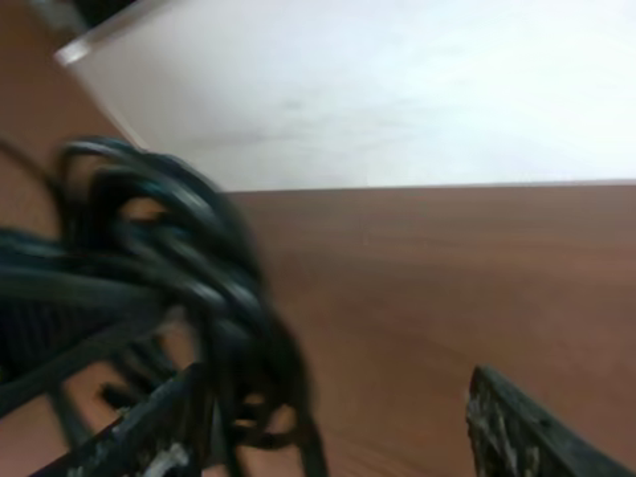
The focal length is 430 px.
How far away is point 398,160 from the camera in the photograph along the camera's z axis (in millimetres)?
645

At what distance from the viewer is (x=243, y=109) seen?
744mm

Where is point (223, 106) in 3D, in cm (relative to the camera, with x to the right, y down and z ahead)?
(-16.6, -23.3, 76.7)

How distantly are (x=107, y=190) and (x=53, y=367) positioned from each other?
0.226 ft

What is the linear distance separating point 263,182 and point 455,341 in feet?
1.804

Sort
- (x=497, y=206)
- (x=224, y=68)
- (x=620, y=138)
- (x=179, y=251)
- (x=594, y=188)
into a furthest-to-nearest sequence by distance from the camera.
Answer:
1. (x=224, y=68)
2. (x=497, y=206)
3. (x=594, y=188)
4. (x=620, y=138)
5. (x=179, y=251)

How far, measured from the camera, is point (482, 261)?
1.634ft

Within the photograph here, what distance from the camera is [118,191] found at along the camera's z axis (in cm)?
16.4

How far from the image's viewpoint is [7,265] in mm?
158

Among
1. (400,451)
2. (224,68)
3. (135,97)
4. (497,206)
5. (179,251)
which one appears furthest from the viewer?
(135,97)

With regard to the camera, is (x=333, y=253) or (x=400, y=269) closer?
(x=400, y=269)

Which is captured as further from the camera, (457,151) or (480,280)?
(457,151)

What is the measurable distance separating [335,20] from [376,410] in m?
0.454

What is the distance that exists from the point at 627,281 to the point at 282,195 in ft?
1.938

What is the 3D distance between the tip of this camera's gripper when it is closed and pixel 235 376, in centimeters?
7.4

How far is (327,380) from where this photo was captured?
48.2 cm

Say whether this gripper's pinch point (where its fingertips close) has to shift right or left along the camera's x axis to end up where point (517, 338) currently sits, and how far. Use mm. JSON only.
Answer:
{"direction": "right", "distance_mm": 191}

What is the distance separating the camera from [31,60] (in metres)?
0.876

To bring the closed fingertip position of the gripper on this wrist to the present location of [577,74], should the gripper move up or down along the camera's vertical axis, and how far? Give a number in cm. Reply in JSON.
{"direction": "up", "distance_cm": 20.3}

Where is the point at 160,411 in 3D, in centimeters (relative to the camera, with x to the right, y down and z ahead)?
(-2.6, 2.8, 7.2)

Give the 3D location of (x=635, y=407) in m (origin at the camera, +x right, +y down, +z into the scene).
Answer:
(0.249, 0.133, 0.324)

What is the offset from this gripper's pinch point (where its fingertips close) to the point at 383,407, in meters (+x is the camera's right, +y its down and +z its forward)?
(0.061, 0.134, 0.331)

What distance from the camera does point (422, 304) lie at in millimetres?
497

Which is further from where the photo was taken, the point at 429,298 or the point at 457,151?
the point at 457,151

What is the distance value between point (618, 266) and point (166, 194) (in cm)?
44.0

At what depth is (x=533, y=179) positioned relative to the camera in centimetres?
54.4

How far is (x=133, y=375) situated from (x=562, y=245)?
17.58 inches
